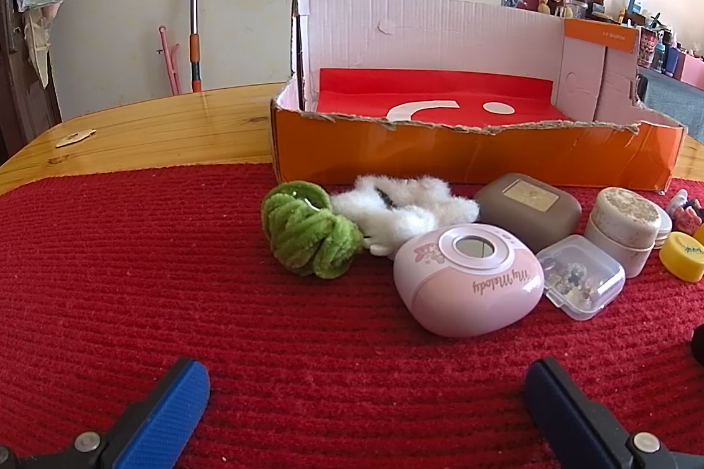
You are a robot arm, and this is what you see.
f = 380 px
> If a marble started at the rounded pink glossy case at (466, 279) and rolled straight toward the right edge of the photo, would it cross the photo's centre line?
No
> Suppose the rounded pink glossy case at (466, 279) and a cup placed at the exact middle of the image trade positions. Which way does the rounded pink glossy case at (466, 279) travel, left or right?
Left
